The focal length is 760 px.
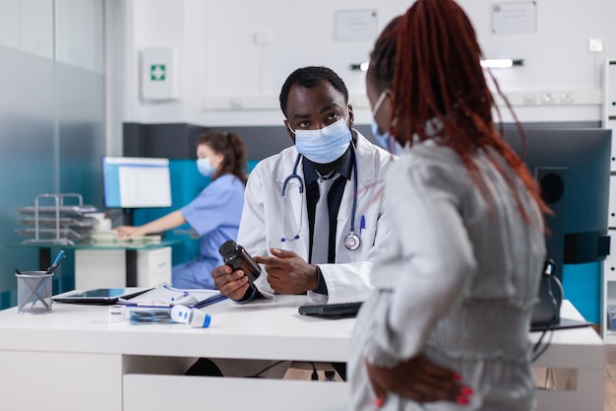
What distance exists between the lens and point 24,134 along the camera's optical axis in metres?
4.14

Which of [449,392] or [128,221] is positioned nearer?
[449,392]

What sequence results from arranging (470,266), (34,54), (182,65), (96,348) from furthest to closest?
(182,65) > (34,54) > (96,348) > (470,266)

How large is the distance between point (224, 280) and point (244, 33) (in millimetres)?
3750

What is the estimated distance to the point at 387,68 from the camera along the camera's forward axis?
1.04 m

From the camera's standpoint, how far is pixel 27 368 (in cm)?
153

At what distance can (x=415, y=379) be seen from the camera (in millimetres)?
970

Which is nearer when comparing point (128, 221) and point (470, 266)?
point (470, 266)

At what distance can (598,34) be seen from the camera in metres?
4.75

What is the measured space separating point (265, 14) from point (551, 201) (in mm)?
3882

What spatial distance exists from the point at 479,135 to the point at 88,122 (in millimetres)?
4262

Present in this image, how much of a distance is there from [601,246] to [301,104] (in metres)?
0.83

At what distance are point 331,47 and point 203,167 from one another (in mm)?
1243

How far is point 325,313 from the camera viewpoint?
158cm

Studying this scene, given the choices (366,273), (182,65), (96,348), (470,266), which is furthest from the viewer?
(182,65)

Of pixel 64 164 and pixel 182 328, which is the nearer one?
pixel 182 328

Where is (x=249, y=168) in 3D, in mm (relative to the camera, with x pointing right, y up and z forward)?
(-402, 257, 5195)

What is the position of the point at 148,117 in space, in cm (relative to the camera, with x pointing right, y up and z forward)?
(-108, 59, 510)

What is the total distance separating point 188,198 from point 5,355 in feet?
12.1

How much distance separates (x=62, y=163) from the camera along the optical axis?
4598 mm

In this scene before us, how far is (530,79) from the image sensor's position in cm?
482

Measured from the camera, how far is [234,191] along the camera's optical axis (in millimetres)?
4059

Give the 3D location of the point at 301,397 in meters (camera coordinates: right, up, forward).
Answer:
(-0.01, -0.37, 1.45)
